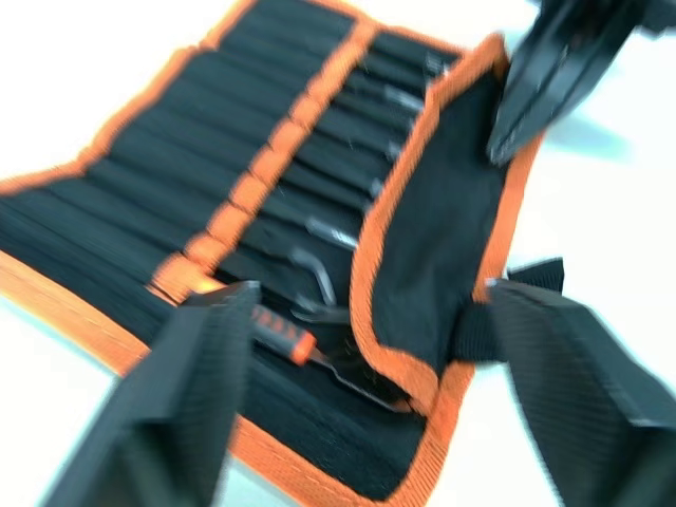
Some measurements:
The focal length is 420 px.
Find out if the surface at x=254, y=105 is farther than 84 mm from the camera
Yes

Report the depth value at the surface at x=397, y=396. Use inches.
5.1 in

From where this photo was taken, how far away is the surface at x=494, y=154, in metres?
0.173 m

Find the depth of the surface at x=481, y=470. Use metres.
0.118 m

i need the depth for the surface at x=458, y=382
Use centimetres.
13.3 cm

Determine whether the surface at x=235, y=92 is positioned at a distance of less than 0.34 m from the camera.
Yes

